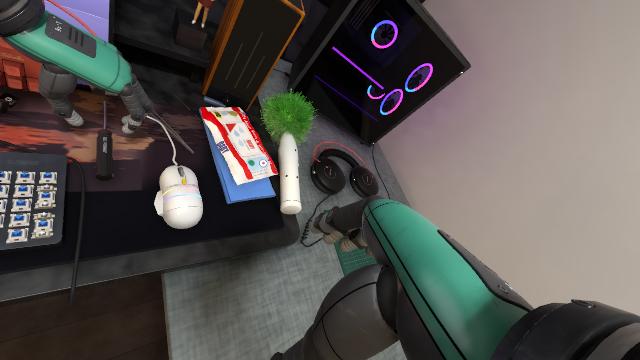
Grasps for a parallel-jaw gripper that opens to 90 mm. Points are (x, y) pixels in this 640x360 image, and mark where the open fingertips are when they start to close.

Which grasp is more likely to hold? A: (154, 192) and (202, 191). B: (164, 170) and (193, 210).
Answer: A

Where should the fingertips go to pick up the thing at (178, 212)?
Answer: [[152, 182], [201, 181]]

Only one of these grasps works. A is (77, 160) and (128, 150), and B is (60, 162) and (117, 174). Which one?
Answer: A

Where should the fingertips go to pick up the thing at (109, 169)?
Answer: [[85, 135], [120, 138]]

